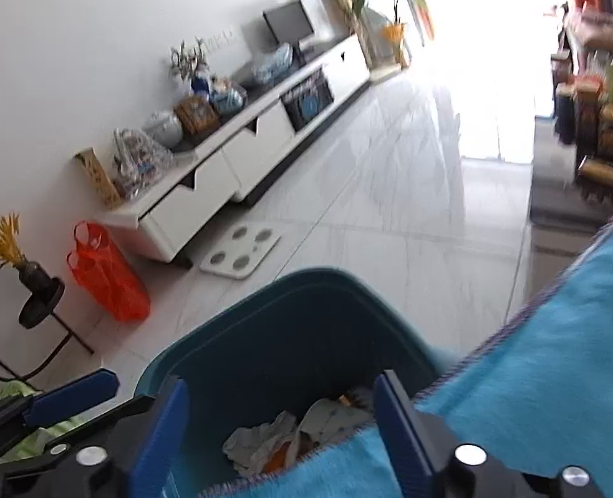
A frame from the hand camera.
the spot at (282, 386) distance from viewpoint: 35.0 centimetres
camera-to-spot at (510, 59) distance: 243.2 centimetres
camera-nearest of the spot at (543, 169) and the spot at (4, 100): the spot at (543, 169)
distance from the spot at (585, 402) to the spot at (543, 169): 80.9 centimetres
measured distance the spot at (327, 81) to the spot at (26, 183): 172.4 centimetres
